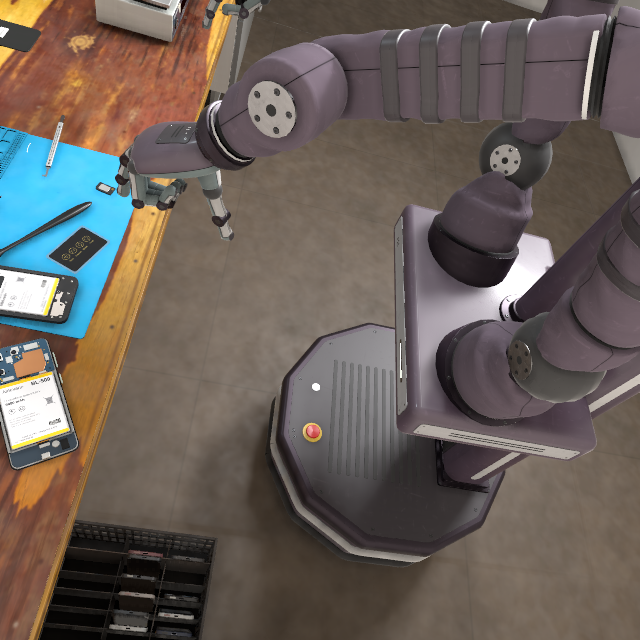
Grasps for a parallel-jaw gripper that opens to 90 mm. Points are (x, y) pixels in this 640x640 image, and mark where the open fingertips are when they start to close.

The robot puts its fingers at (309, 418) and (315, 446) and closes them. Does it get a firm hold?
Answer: Yes

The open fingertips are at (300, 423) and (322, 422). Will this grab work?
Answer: No

